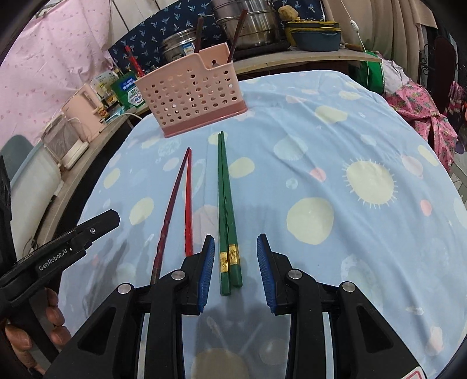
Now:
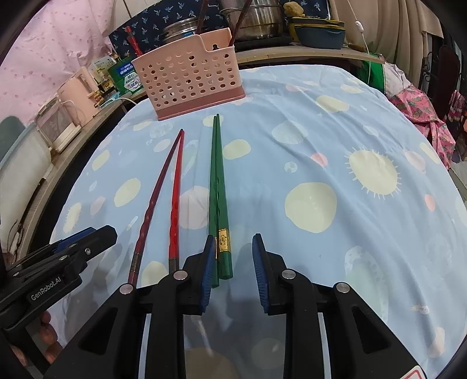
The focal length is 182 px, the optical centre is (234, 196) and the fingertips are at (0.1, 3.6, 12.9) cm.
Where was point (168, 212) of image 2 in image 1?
[182, 230]
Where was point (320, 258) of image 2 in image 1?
[318, 267]
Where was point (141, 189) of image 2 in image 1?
[155, 208]
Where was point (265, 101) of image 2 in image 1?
[266, 115]
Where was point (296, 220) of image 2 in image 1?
[297, 234]
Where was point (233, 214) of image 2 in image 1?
[241, 231]
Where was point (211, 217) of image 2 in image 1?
[221, 234]
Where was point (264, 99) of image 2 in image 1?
[265, 114]
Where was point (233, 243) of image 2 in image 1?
[242, 256]
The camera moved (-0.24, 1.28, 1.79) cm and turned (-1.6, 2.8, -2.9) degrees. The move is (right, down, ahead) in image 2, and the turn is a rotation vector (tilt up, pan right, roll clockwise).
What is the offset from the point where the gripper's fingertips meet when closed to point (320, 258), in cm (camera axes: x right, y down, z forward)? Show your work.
Match in image 1: (318, 267)
Lens distortion: too large to triangulate
Estimated depth ≈ 11.5 cm
Right of the camera ≈ 6.2 cm
Down from the camera ≈ 4.5 cm
From the fingertips = (right, down, depth) - fingertips = (6.2, 4.5, 11.5) - (0.1, 3.6, 12.9) = (6.1, 0.9, -1.4) cm
If I closed now, would that point be between the fingertips? no
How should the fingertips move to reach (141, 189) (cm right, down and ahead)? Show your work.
Match in image 1: (155, 208)
Lens distortion: too large to triangulate
Estimated depth ≈ 20.6 cm
Right of the camera ≈ -11.7 cm
Down from the camera ≈ -0.8 cm
From the fingertips = (right, down, depth) - fingertips = (-11.7, -0.8, 20.6) - (0.1, 3.6, 12.9) = (-11.8, -4.4, 7.7) cm
If I closed now, would that point be between the fingertips? no
